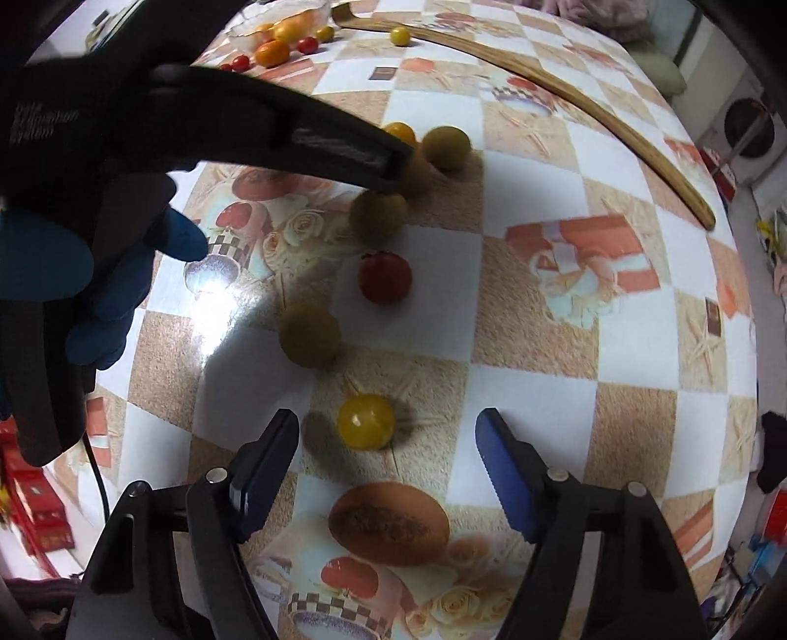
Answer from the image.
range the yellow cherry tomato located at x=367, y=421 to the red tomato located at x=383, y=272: 2.3 inches
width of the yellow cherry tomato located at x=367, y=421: 0.9 inches
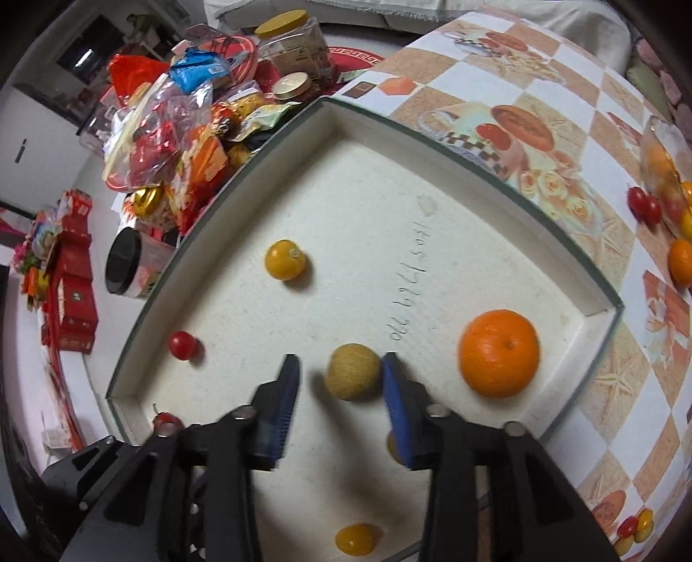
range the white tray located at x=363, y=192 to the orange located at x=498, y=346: 4.4 inches
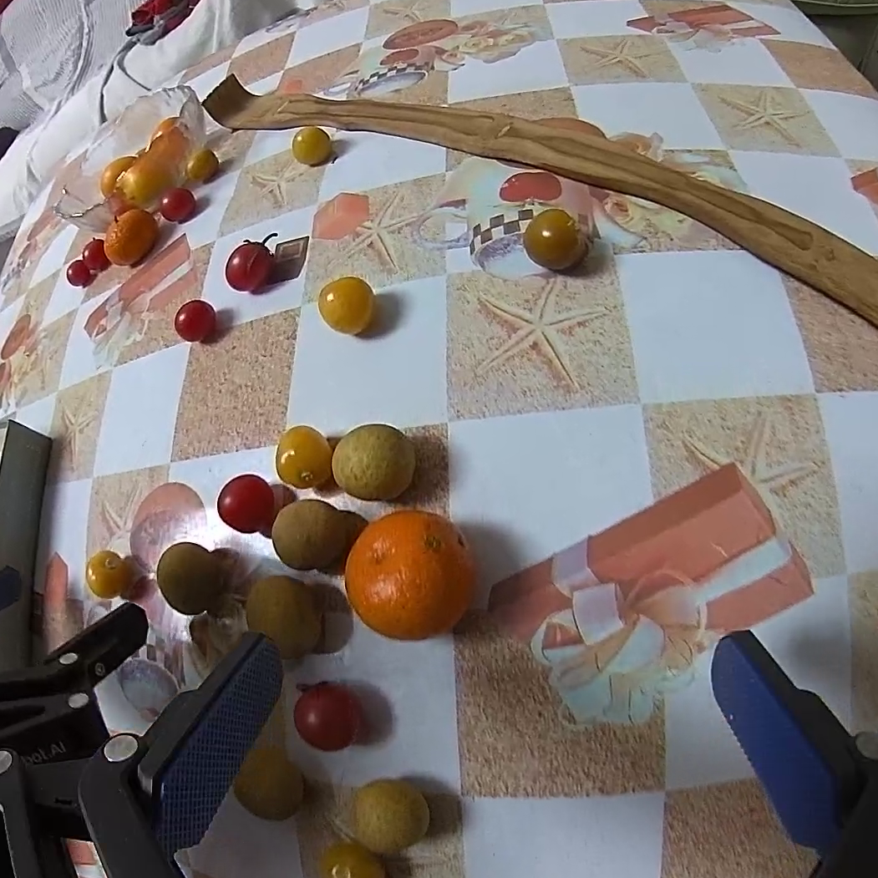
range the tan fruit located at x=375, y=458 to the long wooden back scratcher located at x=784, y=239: 6.7 inches
